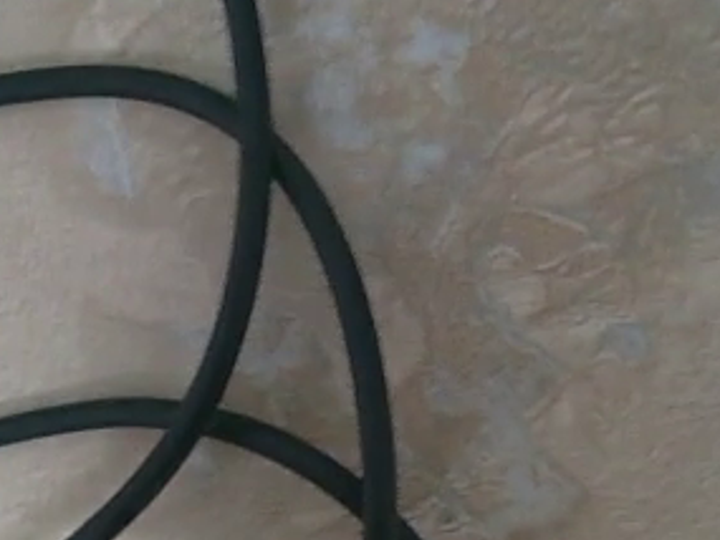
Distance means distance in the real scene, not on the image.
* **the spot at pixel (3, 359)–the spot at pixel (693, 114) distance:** 75 mm
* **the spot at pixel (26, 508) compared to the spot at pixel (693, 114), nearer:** The spot at pixel (693, 114)
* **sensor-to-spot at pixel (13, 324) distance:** 107 mm
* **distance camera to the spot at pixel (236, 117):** 96 mm
